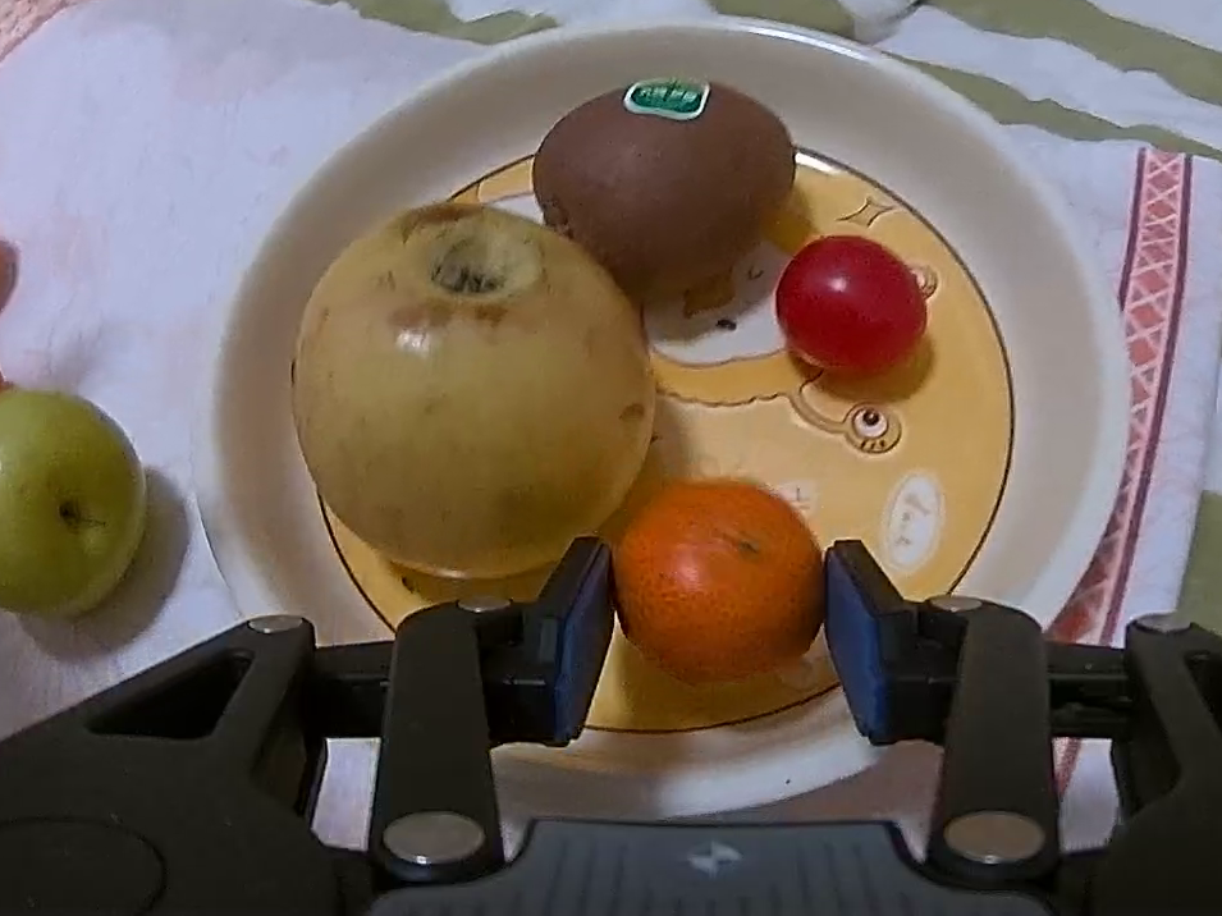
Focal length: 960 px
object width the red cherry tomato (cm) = 3
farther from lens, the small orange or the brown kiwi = brown kiwi
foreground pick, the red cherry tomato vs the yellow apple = yellow apple
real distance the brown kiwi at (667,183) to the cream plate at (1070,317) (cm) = 9
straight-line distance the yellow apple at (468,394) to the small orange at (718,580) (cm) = 5
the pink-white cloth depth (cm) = 31
